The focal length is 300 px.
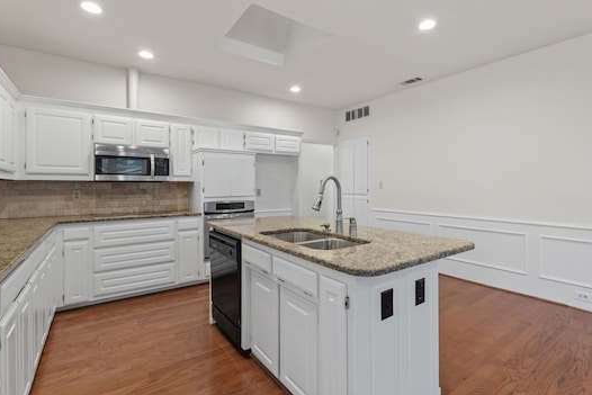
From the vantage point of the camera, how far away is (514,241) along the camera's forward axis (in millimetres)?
3556

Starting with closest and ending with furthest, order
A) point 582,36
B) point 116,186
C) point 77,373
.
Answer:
point 77,373 → point 582,36 → point 116,186

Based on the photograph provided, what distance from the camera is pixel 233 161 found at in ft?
14.1

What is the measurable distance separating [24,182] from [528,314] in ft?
18.3

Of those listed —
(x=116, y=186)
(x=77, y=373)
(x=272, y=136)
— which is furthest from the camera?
(x=272, y=136)

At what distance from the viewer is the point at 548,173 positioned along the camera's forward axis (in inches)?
128

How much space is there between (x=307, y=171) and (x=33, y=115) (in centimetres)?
453

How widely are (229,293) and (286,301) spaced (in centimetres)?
82

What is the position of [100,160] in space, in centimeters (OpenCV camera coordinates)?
(-224, -44, 360)

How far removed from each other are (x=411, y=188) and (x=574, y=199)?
6.68ft

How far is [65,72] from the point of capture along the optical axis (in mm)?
3753

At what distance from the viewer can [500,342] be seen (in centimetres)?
247

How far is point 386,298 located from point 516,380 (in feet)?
4.65

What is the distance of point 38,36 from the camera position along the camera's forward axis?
324cm

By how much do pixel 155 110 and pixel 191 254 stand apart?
6.76 feet

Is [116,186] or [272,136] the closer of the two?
[116,186]

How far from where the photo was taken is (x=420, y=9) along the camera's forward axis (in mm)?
2601

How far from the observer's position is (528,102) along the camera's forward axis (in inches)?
133

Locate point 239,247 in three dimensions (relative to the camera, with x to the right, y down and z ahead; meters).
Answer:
(-0.42, 0.37, 2.34)

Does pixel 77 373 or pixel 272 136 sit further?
pixel 272 136

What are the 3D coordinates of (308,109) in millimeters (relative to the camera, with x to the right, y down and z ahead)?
(269, -1736, 5872)

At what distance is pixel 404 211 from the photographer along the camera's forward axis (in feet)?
15.9
